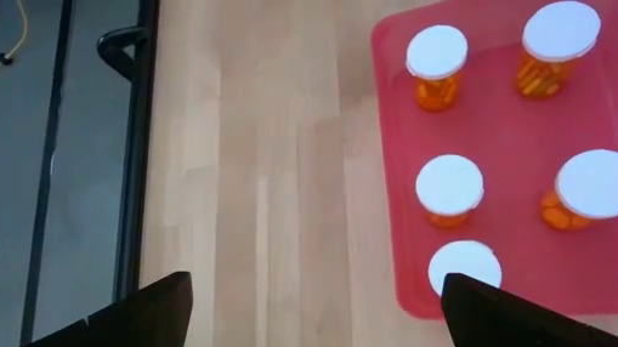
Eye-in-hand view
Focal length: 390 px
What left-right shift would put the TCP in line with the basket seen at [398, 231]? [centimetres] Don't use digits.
right eleven centimetres
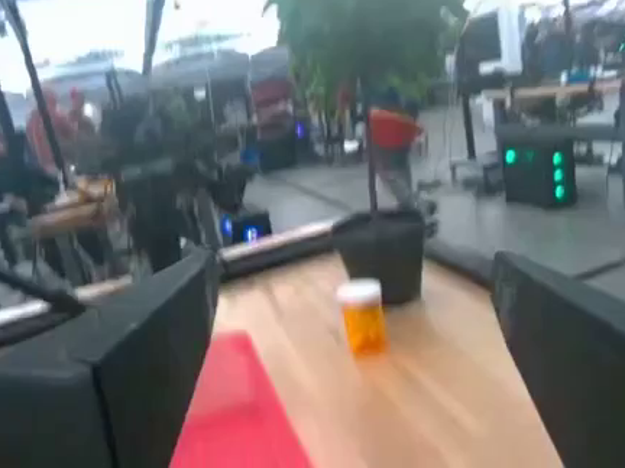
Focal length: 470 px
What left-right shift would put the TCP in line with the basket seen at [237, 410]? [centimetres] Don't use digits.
left seven centimetres
